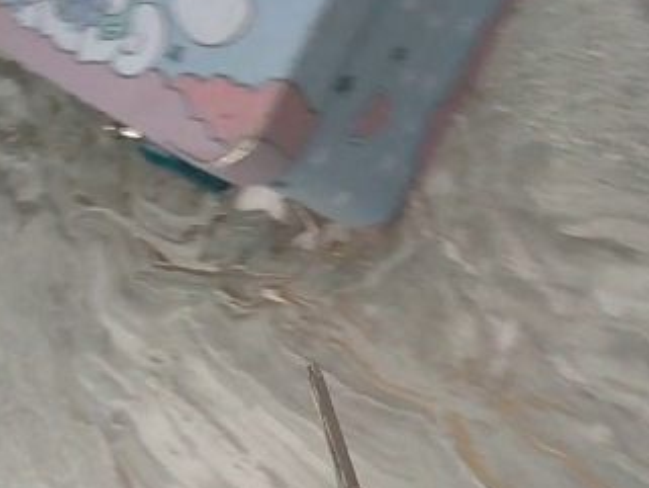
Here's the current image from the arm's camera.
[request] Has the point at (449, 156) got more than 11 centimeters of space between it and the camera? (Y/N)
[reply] Y
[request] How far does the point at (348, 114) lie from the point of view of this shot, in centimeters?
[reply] About 20.8 centimeters
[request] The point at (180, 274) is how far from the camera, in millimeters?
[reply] About 293 millimeters
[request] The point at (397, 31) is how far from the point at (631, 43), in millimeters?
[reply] About 68 millimeters
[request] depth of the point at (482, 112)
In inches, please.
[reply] About 9.4 inches
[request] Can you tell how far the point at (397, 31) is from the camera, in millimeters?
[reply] About 208 millimeters
